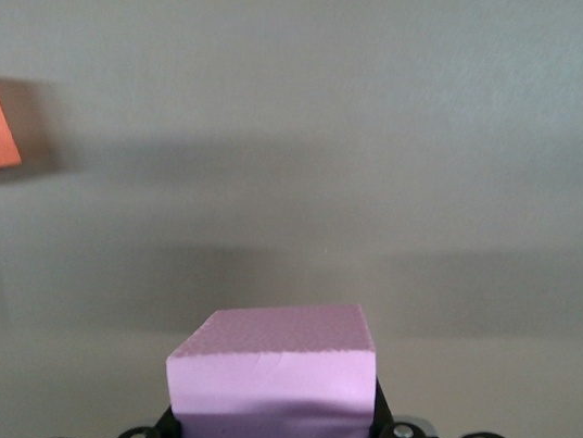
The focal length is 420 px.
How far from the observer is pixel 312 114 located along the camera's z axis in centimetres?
27.5

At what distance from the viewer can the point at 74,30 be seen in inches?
11.04

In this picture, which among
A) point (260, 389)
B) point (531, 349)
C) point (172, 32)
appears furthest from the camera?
point (531, 349)

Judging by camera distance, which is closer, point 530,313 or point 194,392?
point 194,392

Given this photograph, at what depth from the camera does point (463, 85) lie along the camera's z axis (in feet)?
0.853

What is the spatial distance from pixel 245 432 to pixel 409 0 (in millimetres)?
249

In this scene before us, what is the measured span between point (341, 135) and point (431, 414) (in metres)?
0.226

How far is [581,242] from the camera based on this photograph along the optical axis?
0.274 metres

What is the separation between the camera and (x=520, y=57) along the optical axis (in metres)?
0.252

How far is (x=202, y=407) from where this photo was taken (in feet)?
0.382

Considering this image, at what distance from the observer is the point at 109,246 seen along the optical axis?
31.4 cm

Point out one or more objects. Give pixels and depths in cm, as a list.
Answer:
- pink block [274, 382]: 11.5 cm

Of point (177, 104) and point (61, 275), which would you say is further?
point (61, 275)

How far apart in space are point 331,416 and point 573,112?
9.82 inches

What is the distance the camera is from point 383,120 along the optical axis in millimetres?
271

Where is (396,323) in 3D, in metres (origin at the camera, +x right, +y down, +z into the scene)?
(0.078, 0.077, 0.303)

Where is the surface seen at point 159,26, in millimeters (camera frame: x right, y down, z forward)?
(-83, -121, 274)

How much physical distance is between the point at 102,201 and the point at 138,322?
0.096m
